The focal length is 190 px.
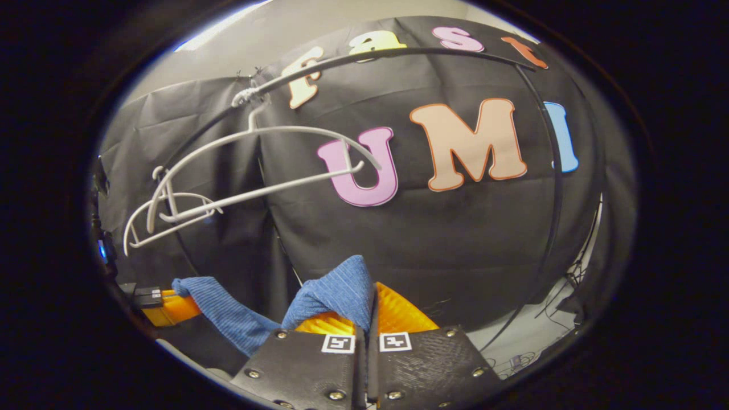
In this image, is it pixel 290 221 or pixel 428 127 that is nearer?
pixel 428 127

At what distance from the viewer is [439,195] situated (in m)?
0.54

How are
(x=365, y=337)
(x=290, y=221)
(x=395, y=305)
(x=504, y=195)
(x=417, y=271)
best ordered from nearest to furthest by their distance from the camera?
(x=365, y=337)
(x=395, y=305)
(x=504, y=195)
(x=417, y=271)
(x=290, y=221)

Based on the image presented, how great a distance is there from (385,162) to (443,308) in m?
0.74

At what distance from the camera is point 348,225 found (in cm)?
67.6

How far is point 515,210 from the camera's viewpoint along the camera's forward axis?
1.509ft

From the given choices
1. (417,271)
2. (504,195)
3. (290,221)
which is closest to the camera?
(504,195)

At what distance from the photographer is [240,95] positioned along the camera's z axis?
166 millimetres

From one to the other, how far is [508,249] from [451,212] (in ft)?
0.96

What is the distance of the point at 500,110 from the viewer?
14.45 inches

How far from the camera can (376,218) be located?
0.63 metres

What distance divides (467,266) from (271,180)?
923 mm

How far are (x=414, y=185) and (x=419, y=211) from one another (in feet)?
0.32

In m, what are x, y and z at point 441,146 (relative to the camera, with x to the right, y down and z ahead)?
(0.221, -0.212, 0.477)

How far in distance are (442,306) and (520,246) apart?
44.6cm

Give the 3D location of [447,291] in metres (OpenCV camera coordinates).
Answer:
(0.334, 0.384, 0.627)

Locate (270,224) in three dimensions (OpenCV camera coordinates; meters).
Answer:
(-0.445, 0.080, 0.762)

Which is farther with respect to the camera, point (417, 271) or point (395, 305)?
point (417, 271)

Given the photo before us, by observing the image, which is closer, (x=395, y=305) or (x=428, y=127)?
(x=395, y=305)

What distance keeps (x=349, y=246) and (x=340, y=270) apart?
583 millimetres

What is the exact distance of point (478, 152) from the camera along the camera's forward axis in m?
0.45

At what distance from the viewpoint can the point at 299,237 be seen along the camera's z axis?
77.8 centimetres

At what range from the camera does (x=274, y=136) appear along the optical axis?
27.42 inches
